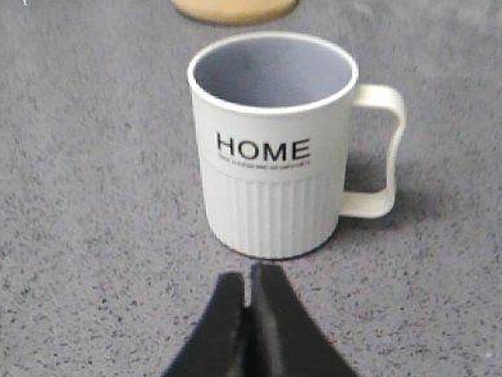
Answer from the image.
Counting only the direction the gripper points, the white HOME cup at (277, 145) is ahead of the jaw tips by 15.8 cm.
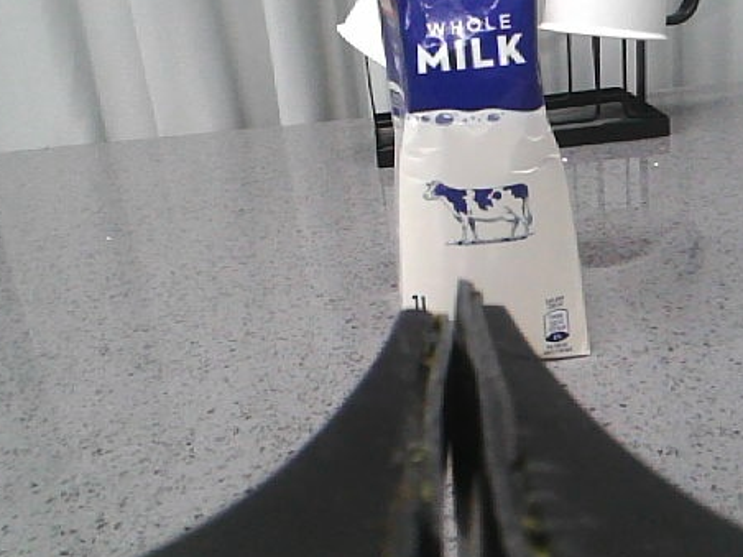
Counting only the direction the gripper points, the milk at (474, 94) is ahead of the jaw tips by 17.2 cm.
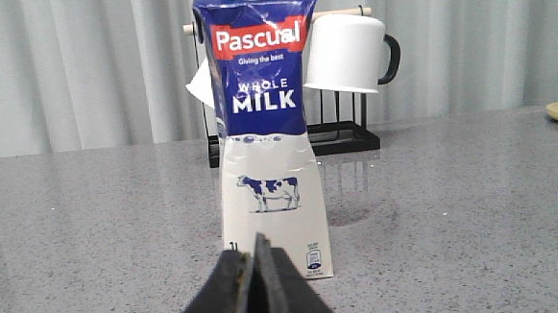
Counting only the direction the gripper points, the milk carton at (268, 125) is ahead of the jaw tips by 17.3 cm.
